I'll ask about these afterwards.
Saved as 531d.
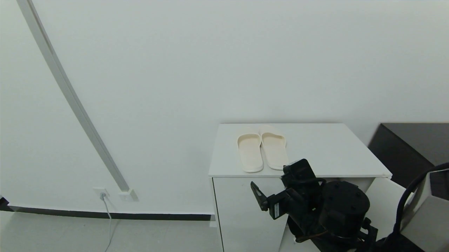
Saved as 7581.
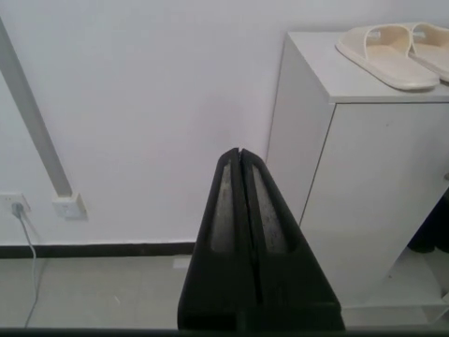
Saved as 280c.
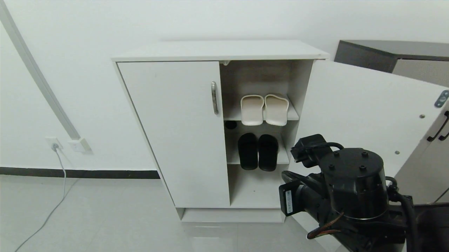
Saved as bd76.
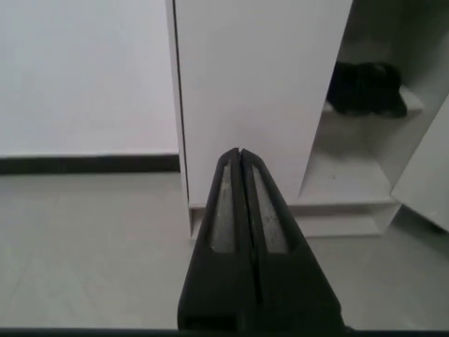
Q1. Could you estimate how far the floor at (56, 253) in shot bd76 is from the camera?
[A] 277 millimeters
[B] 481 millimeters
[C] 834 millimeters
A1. [C]

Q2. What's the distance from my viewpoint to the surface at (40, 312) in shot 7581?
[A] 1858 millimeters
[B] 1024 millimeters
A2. [B]

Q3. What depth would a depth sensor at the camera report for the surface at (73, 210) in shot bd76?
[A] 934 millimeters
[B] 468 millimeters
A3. [A]

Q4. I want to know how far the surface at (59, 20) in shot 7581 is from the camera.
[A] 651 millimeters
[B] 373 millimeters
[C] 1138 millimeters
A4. [A]

